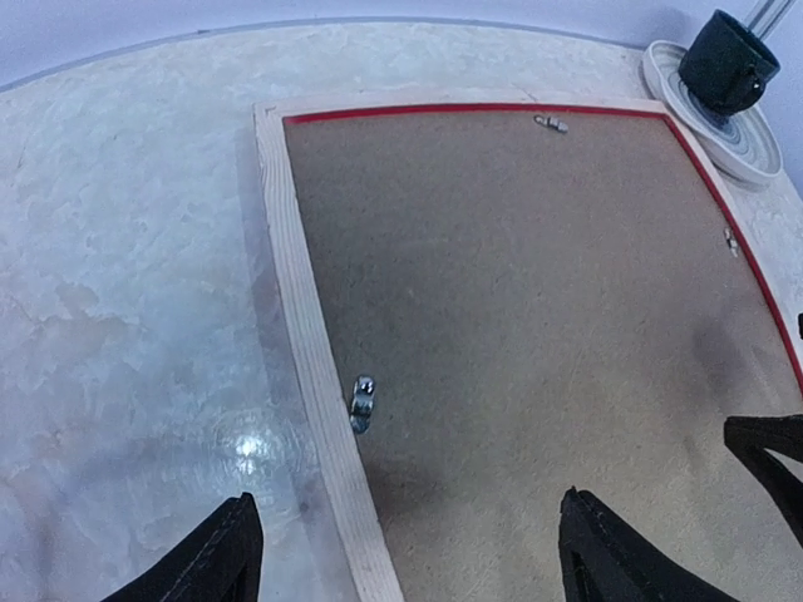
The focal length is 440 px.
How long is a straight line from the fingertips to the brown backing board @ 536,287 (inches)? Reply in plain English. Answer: The brown backing board @ 536,287 sits 5.8 inches from the gripper's fingertips.
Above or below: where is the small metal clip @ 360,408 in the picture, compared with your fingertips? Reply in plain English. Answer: In the picture, the small metal clip @ 360,408 is above the fingertips.
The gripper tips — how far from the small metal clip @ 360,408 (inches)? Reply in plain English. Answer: The Euclidean distance from the gripper fingertips to the small metal clip @ 360,408 is 3.2 inches.
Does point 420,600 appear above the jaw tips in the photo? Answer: No.
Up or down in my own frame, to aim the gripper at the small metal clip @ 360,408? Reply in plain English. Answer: To aim directly at the small metal clip @ 360,408, the end effector must shift, in its own frame, down.
